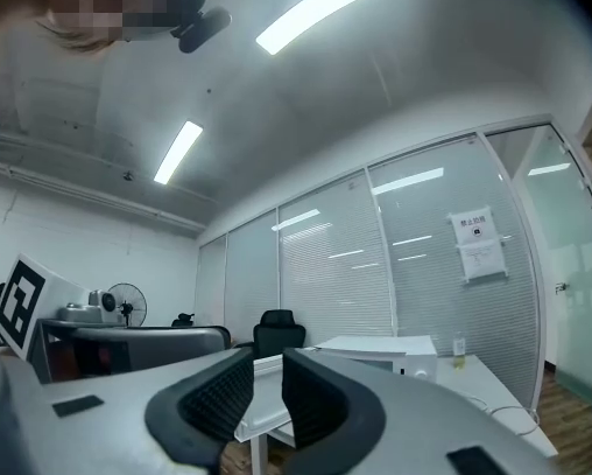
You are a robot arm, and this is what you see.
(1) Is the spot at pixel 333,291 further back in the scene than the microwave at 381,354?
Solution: yes
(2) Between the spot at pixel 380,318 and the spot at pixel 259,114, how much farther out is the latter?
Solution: 0.99m
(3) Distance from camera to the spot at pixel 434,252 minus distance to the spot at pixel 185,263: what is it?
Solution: -1.84m
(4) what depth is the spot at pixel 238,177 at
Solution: 2.94m
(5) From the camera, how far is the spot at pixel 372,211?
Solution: 1.47m
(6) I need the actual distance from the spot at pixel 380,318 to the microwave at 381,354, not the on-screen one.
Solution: 0.79m
